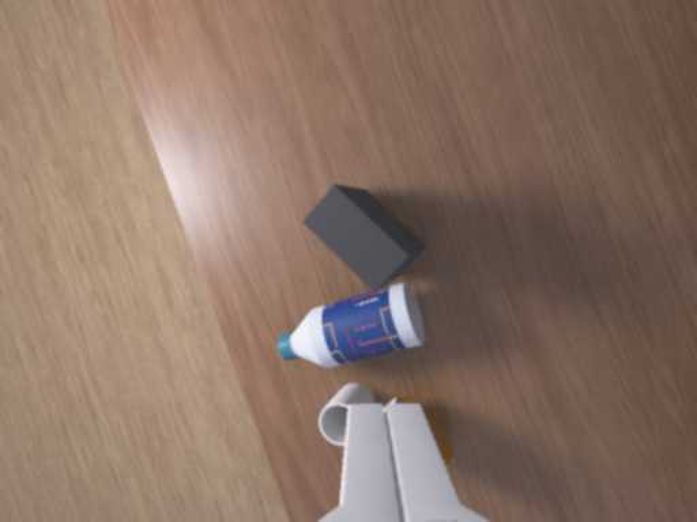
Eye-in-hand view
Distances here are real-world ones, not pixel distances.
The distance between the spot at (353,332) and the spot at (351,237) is 112 millimeters.
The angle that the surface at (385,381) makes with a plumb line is 90 degrees.
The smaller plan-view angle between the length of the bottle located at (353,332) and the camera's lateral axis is 18 degrees.
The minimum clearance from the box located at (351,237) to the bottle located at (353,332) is 5 millimeters.
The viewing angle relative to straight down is 17 degrees.
